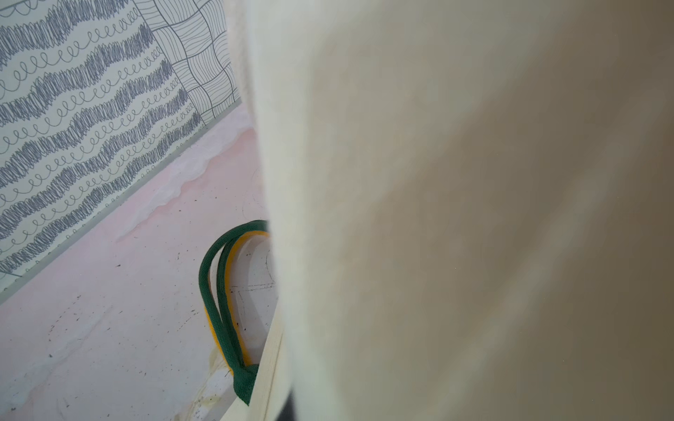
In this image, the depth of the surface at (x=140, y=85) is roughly 43.0 centimeters.
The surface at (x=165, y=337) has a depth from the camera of 33.7 centimeters.
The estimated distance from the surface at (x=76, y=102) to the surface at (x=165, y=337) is 36.8 centimeters.
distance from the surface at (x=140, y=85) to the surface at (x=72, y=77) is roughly 9.0 centimeters
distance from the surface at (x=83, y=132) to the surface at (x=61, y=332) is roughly 29.1 centimeters
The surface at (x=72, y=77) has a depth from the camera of 35.5 centimeters.
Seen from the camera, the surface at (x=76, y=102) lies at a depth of 36.9 centimeters.
